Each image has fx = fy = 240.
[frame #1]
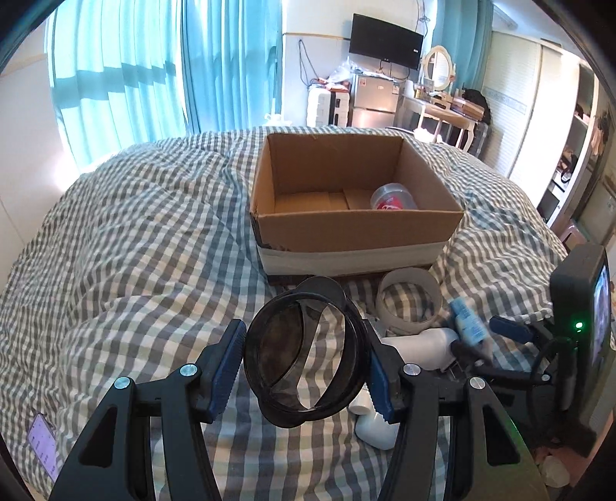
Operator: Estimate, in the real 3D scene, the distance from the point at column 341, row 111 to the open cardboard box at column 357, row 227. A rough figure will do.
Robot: 1812mm.
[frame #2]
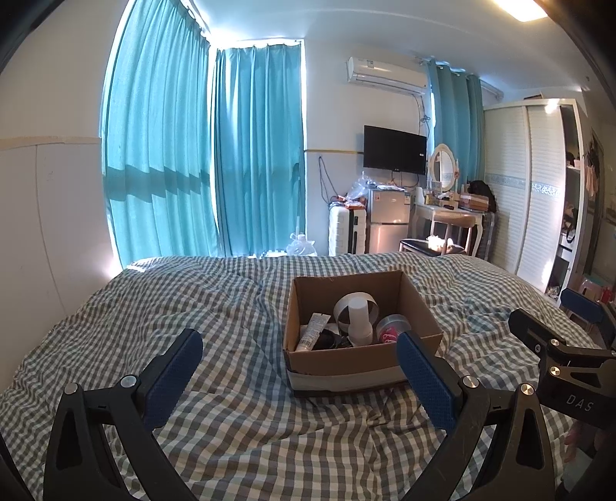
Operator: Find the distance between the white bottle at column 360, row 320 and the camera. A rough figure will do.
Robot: 372mm.
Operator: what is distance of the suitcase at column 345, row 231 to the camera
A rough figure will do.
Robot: 1996mm.
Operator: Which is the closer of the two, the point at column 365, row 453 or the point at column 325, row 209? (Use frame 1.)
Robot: The point at column 365, row 453.
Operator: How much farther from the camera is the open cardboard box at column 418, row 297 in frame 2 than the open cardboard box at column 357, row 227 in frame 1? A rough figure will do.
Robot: 153mm.
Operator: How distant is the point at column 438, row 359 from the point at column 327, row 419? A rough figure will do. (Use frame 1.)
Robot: 121mm.
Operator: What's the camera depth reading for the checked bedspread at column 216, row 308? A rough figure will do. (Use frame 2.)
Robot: 466mm.
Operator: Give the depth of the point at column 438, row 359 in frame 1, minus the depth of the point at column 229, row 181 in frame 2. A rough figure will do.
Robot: -2039mm.
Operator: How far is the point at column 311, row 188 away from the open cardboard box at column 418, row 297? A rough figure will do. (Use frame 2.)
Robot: 2080mm.
